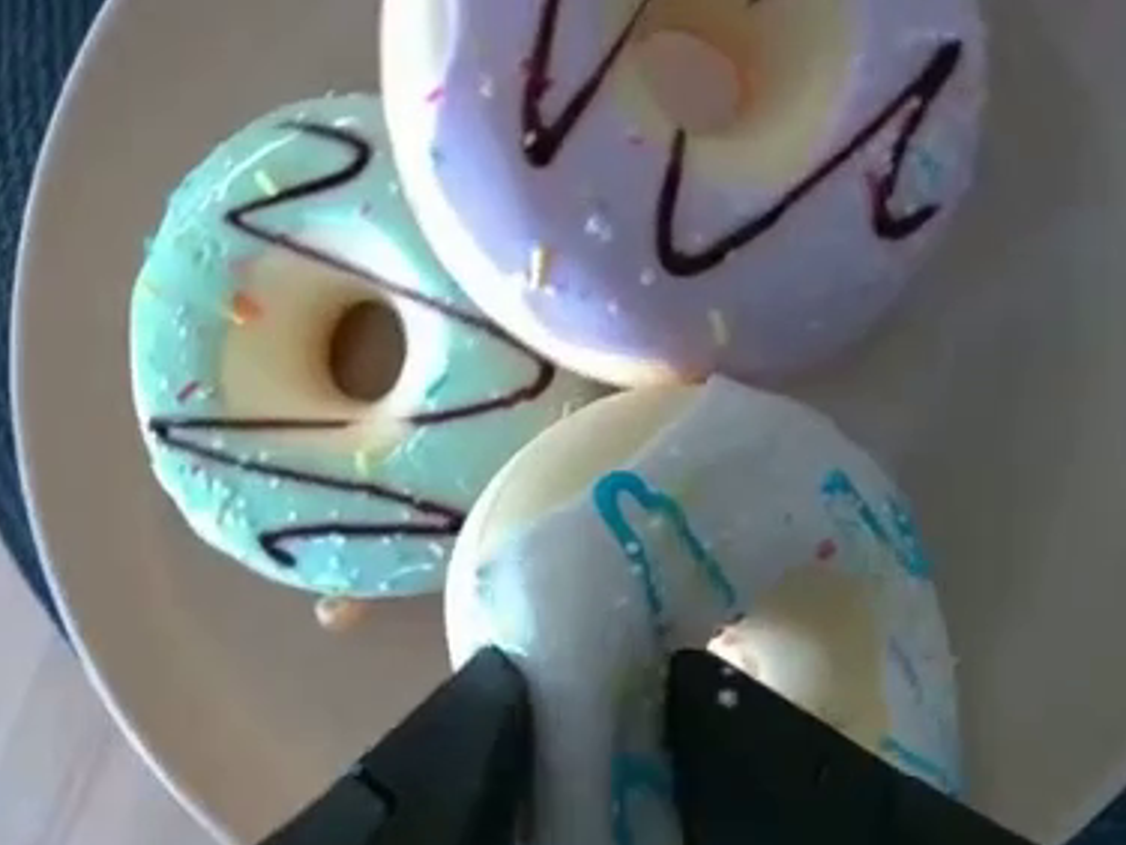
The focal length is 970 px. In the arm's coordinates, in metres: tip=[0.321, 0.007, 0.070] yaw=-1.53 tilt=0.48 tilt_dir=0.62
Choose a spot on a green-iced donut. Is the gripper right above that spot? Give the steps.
Green-iced donut: pixel (324, 364)
Where the gripper would land: (612, 702)
Gap right in the image ~ -0.050 m
Gap up in the image ~ 0.047 m
Image right, in the arm's axes = (cos(yaw), sin(yaw)) = (cos(-1.53), sin(-1.53)) = (0.041, -0.999)
Image up, in the arm's axes = (-sin(yaw), cos(yaw)) = (0.999, 0.041)
Move = gap right * image right + gap up * image up = -0.050 * (0.041, -0.999) + 0.047 * (0.999, 0.041) = (0.045, 0.052) m
New position = tip + move = (0.321, 0.007) + (0.045, 0.052) = (0.366, 0.059) m
Distance to move = sqrt(0.045**2 + 0.052**2) = 0.069 m
Lined up (within 0.02 m)? 0.069 >= 0.02, so no
